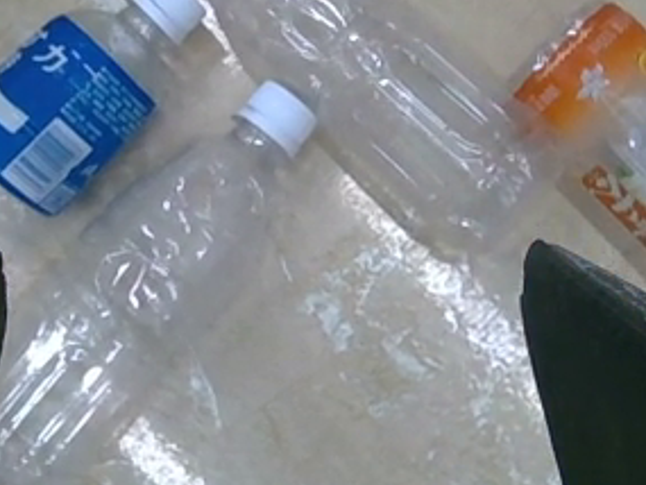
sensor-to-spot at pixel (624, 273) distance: 409 mm
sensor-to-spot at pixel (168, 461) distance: 408 mm
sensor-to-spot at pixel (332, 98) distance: 368 mm
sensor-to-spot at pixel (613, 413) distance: 114 mm
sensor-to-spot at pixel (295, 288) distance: 411 mm
